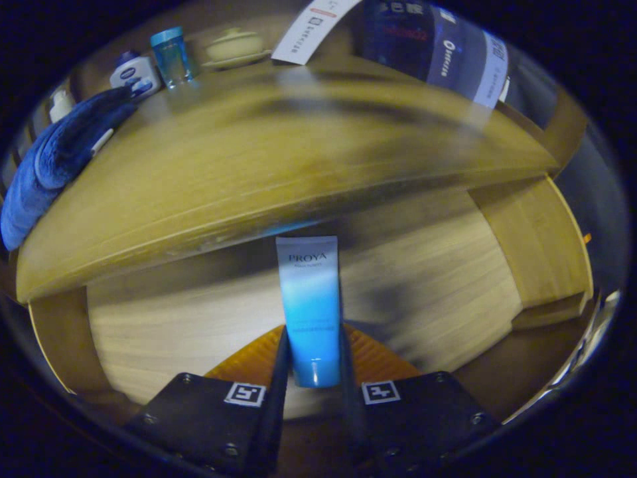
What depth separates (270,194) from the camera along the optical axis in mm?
65

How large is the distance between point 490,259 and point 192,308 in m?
0.28

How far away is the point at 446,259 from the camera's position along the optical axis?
17.0 centimetres

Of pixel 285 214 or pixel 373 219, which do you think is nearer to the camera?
pixel 285 214

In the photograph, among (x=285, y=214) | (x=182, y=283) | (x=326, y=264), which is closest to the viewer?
(x=285, y=214)

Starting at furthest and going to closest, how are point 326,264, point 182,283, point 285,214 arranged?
1. point 182,283
2. point 326,264
3. point 285,214

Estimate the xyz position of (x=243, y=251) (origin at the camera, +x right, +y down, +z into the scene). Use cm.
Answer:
(-6.1, 1.1, 17.2)

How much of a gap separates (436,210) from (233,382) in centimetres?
22.0

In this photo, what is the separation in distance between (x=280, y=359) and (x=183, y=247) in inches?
3.01

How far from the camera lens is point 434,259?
0.17m

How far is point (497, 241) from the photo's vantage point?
17.5 cm

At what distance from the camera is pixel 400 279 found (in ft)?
0.54

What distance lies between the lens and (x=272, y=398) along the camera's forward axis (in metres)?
0.06

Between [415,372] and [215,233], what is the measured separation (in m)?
0.10

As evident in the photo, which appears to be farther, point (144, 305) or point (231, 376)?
point (144, 305)

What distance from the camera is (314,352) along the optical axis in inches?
4.60

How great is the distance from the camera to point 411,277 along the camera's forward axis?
164mm

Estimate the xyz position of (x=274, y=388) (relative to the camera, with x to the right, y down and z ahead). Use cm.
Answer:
(-1.7, 6.7, 6.5)

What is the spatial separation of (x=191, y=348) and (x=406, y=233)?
0.22 metres

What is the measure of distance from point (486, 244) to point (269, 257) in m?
0.21

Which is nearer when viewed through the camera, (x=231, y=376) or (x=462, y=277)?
(x=231, y=376)

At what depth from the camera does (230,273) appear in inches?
6.45

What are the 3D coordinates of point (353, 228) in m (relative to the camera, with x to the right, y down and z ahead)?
(0.029, -0.011, 0.182)
